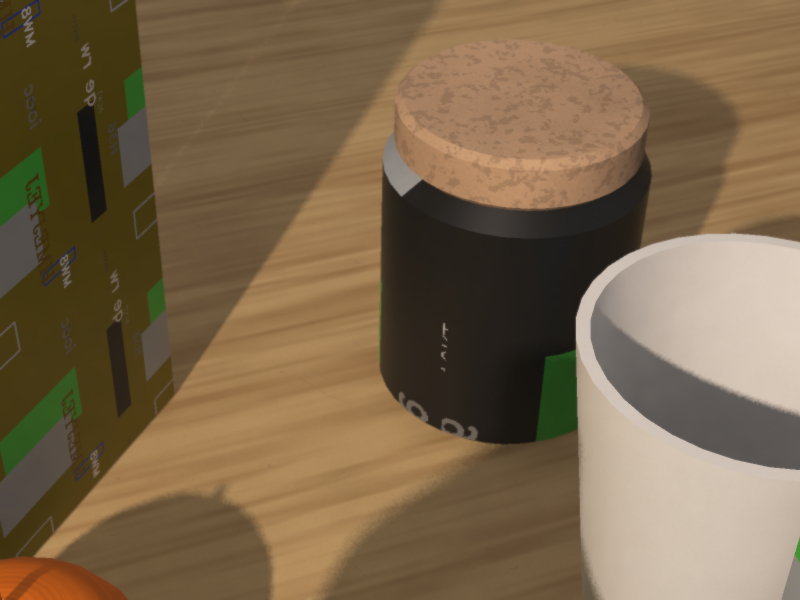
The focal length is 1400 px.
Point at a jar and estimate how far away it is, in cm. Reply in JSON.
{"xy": [503, 230], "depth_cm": 34.8}
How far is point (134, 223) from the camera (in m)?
0.362
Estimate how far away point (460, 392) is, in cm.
38.2
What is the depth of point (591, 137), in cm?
34.8
